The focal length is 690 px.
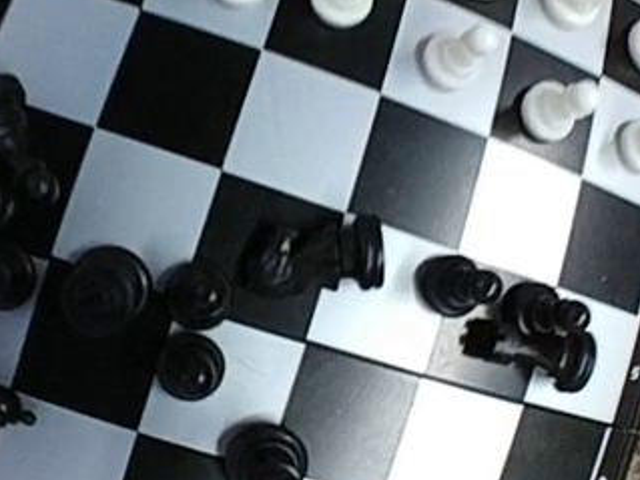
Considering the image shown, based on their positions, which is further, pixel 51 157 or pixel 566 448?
pixel 566 448

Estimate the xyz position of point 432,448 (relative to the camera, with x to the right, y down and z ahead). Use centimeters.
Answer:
(2.9, 5.3, 17.0)

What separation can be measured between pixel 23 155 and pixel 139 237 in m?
0.03

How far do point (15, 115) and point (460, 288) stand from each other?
110 mm

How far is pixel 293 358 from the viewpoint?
0.533 feet

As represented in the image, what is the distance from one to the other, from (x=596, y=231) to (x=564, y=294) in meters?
0.02

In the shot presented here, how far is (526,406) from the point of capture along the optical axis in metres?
0.18

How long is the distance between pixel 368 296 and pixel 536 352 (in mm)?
46

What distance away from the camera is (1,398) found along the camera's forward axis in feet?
0.46

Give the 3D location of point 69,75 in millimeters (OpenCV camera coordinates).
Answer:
(-59, -39, 152)

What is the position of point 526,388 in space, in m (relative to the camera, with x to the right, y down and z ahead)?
(0.056, 0.040, 0.177)

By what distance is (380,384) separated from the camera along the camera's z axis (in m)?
0.17

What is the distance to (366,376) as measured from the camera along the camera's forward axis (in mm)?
167

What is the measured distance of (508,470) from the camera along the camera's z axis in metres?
0.18

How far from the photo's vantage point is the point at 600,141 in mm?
186

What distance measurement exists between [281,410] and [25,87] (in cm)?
9.8

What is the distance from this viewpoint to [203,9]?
16.0cm

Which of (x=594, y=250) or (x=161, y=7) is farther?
(x=594, y=250)

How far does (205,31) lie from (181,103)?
1.9 centimetres

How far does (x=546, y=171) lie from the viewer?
0.595 feet

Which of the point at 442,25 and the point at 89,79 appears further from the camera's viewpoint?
the point at 442,25
